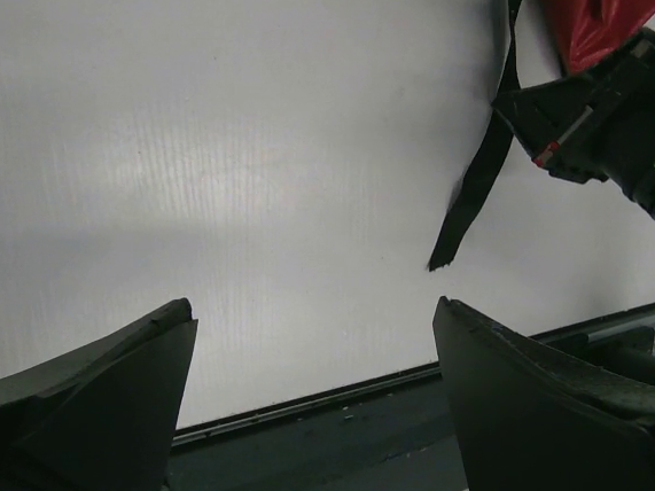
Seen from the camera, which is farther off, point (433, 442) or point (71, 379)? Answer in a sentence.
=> Comparing point (433, 442) with point (71, 379), the object at greater depth is point (433, 442).
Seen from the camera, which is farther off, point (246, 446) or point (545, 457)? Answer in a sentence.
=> Comparing point (246, 446) with point (545, 457), the object at greater depth is point (246, 446).
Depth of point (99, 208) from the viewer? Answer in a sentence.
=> The camera sees point (99, 208) at a depth of 25.0 cm.
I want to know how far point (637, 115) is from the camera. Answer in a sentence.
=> Point (637, 115) sits 27.1 cm from the camera.
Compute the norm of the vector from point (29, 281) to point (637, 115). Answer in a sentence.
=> In the real scene, point (29, 281) and point (637, 115) are separated by 36.1 cm, point to point.
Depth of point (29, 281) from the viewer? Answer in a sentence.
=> Point (29, 281) lies at roughly 23.9 cm from the camera.
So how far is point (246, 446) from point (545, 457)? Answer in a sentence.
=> Measured in 3D, the distance from point (246, 446) to point (545, 457) is 28.2 cm.
